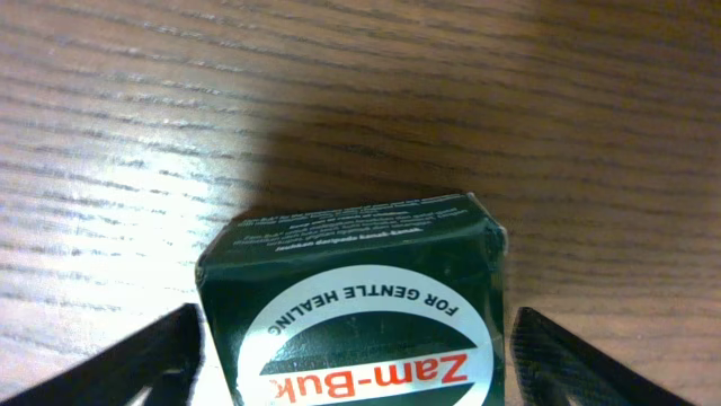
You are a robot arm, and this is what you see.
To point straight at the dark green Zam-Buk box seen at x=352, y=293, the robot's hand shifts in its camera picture up.
